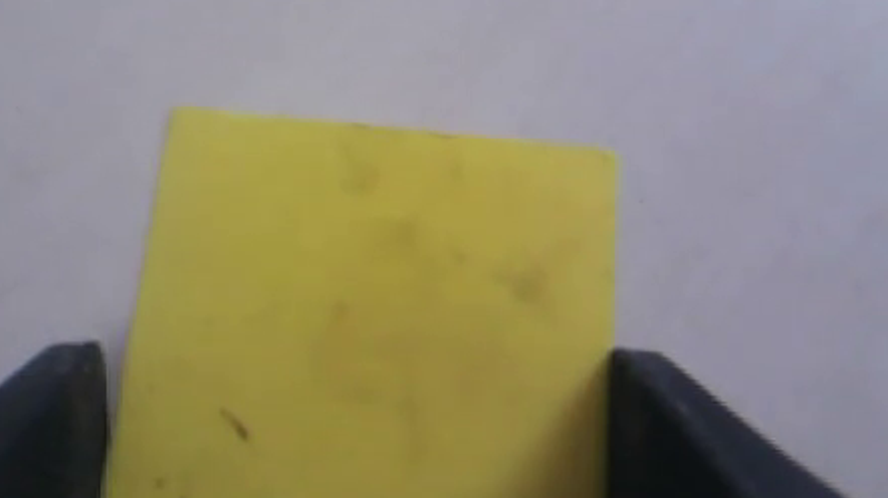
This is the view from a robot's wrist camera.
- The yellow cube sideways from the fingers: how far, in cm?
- 0.1 cm to the left to line up with the yellow cube.
